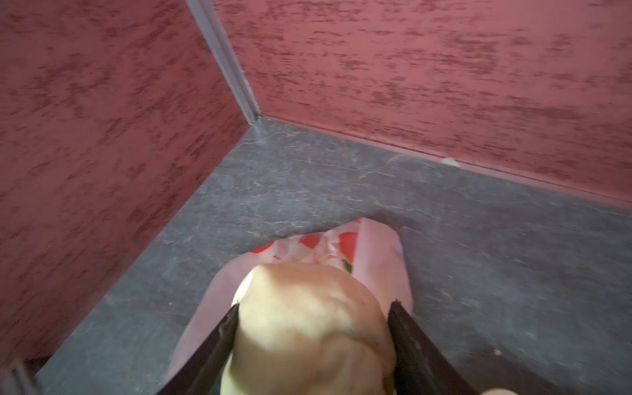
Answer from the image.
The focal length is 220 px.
Check: the beige lumpy fruit at 308,328 nearer than 30 mm to camera? Write 1 for yes and 0 for no. 0
Say the depth of the spot at pixel 367,50. Answer in millimeters. No need to be exact. 402
What is the true 3D distance from the spot at pixel 162,33 to the beige lumpy fruit at 308,328 (millimeters)? No need to be exact. 623
The spot at pixel 362,114 further away than the spot at pixel 346,220? Write 1 for yes and 0 for no. 1
If I'm looking through this camera, how far away is the spot at pixel 560,128 (millimeters)? No need to be exact. 343
